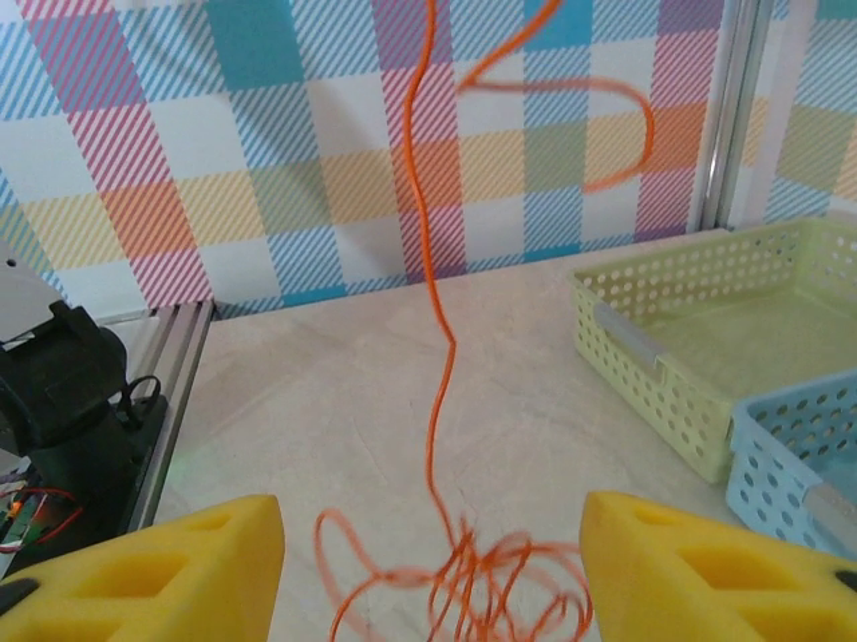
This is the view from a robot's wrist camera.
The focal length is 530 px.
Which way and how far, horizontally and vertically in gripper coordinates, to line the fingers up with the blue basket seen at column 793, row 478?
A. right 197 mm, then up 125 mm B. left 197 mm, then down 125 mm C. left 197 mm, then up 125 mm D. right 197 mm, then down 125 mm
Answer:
D
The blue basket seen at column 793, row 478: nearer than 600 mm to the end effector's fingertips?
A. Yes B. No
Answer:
A
